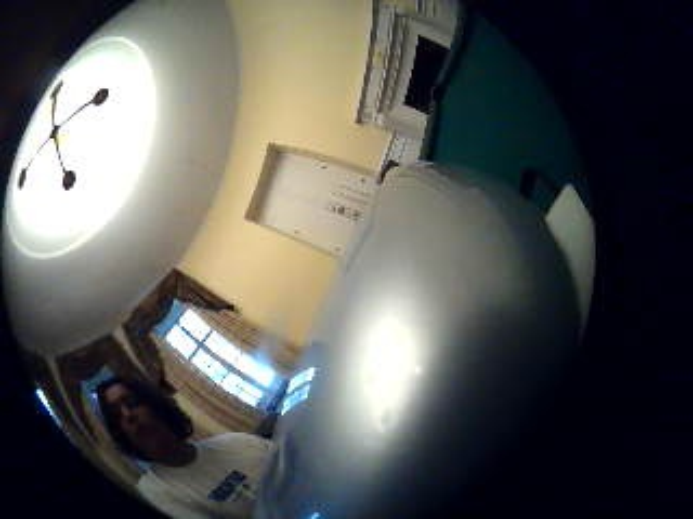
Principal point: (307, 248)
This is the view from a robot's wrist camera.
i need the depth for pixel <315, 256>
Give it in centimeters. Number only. 270
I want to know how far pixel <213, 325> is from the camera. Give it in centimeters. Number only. 218
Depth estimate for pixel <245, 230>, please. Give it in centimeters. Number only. 297
